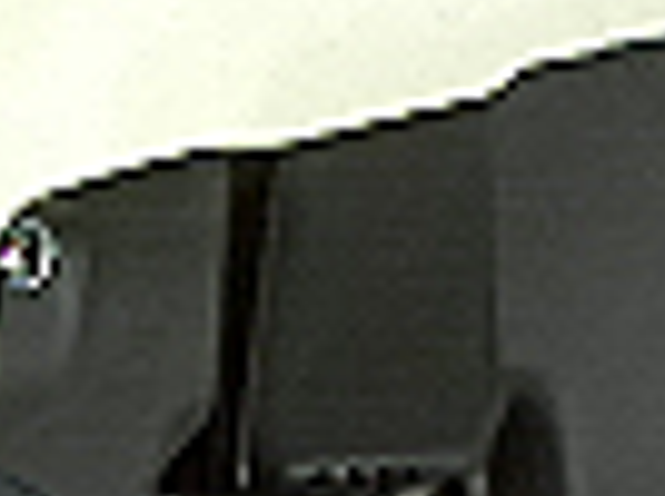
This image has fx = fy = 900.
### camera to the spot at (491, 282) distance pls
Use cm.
Around 52.0 cm.

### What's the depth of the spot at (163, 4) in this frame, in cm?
Around 106.8 cm.

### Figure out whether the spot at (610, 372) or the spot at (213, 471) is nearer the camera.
The spot at (610, 372).

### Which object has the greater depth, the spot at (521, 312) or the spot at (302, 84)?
The spot at (302, 84).

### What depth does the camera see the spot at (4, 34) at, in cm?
Around 120.9 cm.

